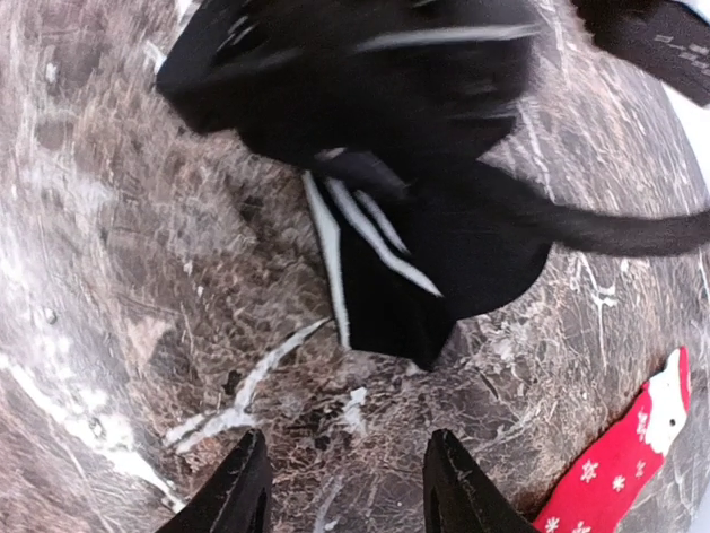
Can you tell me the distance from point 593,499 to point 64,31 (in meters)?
0.371

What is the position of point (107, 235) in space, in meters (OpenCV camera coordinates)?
(-0.084, -0.011, 0.113)

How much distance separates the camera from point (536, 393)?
0.176 meters

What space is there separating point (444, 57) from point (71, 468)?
154mm

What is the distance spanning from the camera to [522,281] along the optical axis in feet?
0.587

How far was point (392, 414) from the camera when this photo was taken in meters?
0.144

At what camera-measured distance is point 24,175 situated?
0.102 meters

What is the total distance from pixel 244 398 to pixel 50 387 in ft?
0.228

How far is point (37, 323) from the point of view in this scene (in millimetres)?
99

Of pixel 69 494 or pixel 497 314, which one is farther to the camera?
pixel 497 314

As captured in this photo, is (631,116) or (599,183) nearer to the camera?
(599,183)

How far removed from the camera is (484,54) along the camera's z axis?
45mm

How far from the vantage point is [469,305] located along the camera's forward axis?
0.541 feet

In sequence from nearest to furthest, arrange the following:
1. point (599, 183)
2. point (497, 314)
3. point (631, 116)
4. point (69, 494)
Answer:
1. point (69, 494)
2. point (497, 314)
3. point (599, 183)
4. point (631, 116)

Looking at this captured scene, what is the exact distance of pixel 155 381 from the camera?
4.45 inches

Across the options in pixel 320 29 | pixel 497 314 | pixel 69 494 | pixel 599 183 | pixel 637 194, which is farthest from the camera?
pixel 637 194

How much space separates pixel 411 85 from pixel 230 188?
9.7 cm

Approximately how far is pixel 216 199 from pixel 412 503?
113mm

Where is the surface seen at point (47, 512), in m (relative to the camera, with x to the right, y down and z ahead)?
(-0.108, 0.088, 0.087)

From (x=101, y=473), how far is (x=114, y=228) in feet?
0.280

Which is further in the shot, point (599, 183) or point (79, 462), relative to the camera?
point (599, 183)

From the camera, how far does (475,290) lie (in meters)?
0.167

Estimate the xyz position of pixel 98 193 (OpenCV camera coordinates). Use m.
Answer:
(-0.089, -0.026, 0.113)
